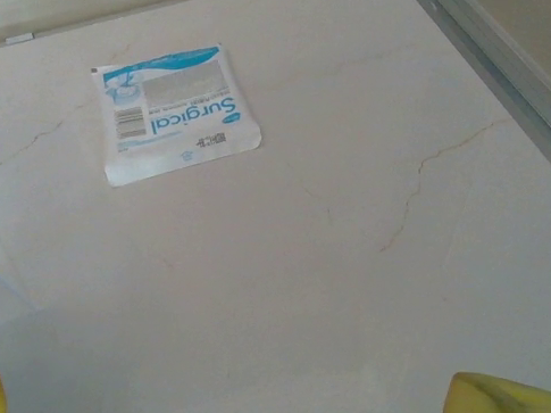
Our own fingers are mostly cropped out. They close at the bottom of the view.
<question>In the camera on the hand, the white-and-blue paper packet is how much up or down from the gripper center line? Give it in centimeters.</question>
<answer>Up by 0.9 cm.</answer>
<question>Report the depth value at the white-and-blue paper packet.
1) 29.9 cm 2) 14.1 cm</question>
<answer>1) 29.9 cm</answer>
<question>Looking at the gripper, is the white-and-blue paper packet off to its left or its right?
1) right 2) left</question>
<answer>2) left</answer>
